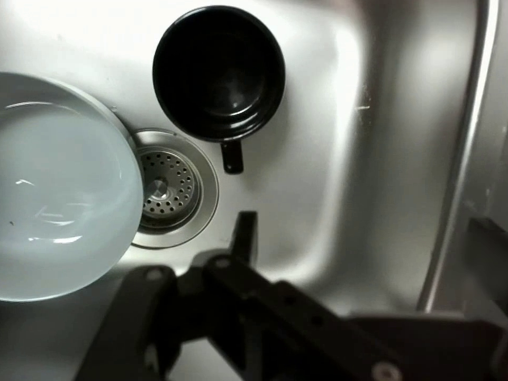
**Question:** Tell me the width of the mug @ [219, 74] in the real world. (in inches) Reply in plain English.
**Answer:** The estimated width of the mug @ [219, 74] is 3.4 inches.

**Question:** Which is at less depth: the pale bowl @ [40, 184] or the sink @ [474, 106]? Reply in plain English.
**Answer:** Between the pale bowl @ [40, 184] and the sink @ [474, 106], the lens is nearest to the sink.

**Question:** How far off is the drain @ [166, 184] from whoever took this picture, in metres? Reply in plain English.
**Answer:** The drain @ [166, 184] appears at a camera distance of 0.374 metres.

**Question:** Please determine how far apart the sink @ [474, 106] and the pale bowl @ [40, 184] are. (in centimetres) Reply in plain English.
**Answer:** A straight line from the sink @ [474, 106] to the pale bowl @ [40, 184] would be 36.4 centimetres long.

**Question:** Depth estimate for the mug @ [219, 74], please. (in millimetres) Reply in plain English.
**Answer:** In this image, the depth of the mug @ [219, 74] is roughly 285 millimetres.

